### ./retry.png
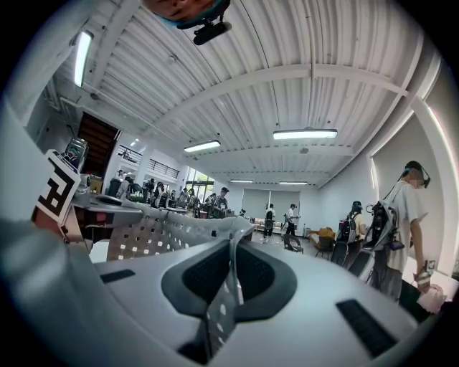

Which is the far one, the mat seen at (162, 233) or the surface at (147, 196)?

The surface at (147, 196).

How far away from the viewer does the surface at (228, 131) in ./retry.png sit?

2.45 meters.

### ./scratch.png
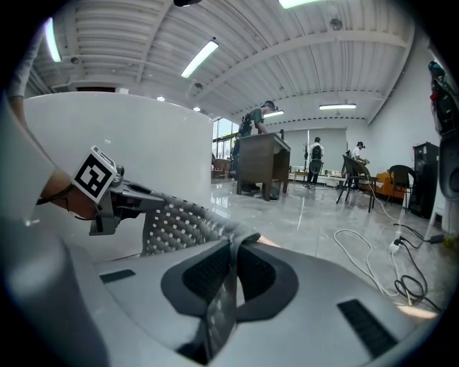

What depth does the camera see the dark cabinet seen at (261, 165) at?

1.17 meters.

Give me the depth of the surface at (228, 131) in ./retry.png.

2.43 meters.

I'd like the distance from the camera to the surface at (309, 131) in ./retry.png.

1.50 meters.

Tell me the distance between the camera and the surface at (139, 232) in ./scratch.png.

0.30 meters.

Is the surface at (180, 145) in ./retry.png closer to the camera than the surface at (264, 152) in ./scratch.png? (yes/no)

No.

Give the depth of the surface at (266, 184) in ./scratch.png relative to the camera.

1.14 meters.

